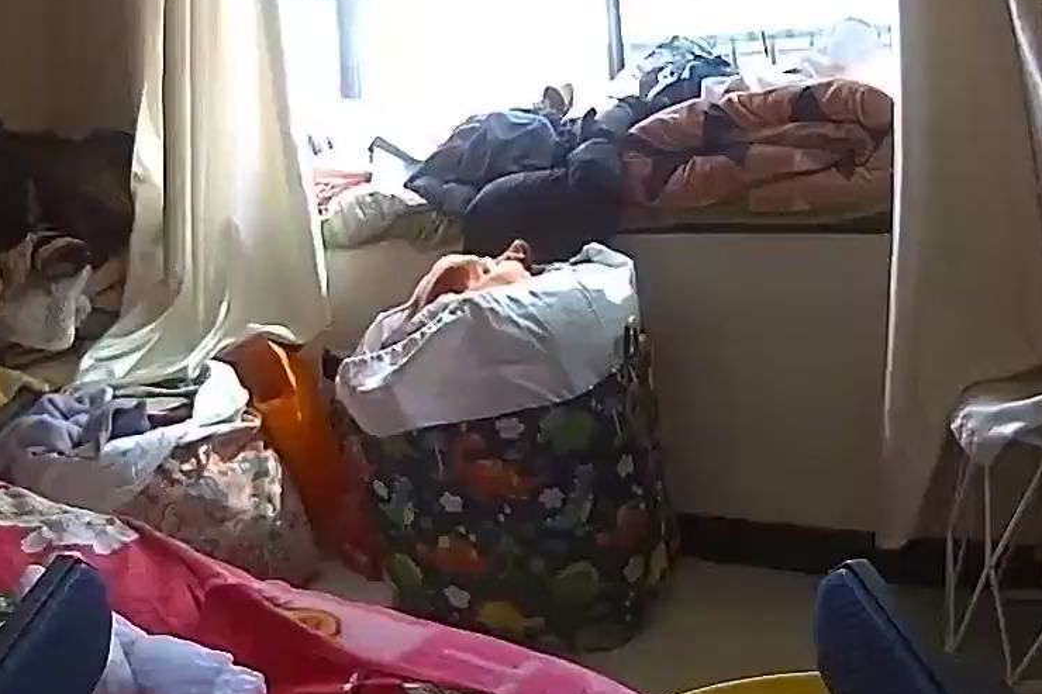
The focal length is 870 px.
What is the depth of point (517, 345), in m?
1.280
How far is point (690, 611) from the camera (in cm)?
145.4
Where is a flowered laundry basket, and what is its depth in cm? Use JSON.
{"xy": [528, 525], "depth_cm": 130.9}
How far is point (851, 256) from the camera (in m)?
1.392
